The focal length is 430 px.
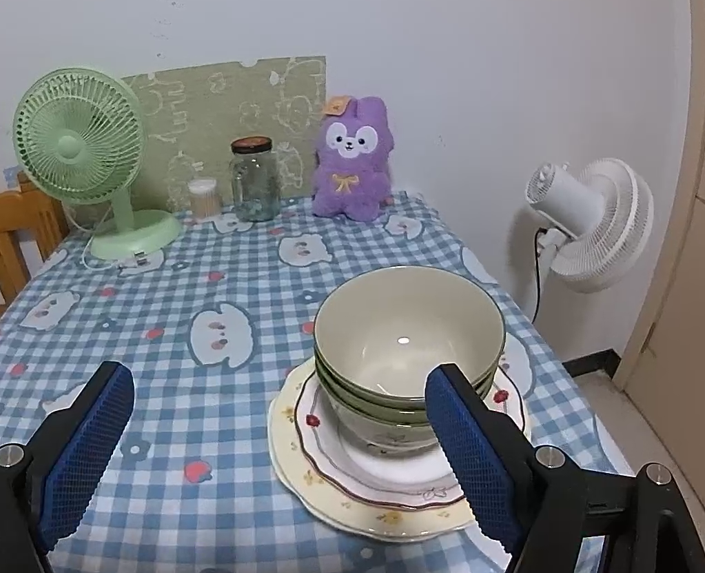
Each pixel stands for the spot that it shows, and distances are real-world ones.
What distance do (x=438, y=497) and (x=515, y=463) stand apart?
0.656 feet

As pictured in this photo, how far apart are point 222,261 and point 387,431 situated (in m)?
0.441

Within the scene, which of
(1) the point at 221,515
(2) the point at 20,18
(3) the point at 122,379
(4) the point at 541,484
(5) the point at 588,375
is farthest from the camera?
(5) the point at 588,375

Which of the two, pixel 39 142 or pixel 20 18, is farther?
pixel 20 18

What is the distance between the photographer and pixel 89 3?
52.4 centimetres

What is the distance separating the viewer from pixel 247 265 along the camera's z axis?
23.78 inches

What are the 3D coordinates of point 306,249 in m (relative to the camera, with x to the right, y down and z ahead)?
(-0.070, -0.056, 0.643)

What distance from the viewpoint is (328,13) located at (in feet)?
2.125

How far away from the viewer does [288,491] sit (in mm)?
304

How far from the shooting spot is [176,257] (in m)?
0.620

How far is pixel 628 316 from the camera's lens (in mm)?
1275

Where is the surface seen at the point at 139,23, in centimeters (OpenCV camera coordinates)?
(-36.0, -46.6, 57.4)

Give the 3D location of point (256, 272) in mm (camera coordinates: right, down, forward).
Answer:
(-135, -20, 587)

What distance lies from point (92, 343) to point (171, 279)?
6.33 inches

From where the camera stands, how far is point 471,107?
79.6 centimetres

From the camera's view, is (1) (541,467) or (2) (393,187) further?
(2) (393,187)

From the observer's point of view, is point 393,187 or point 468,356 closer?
point 468,356

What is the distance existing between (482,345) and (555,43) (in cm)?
82.6

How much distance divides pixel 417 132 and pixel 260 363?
58.2 cm

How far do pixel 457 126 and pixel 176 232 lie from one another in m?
0.588

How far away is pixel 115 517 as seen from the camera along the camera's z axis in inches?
10.26

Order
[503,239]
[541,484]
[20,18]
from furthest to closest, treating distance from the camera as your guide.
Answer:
[503,239], [20,18], [541,484]

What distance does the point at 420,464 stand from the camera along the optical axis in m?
0.301
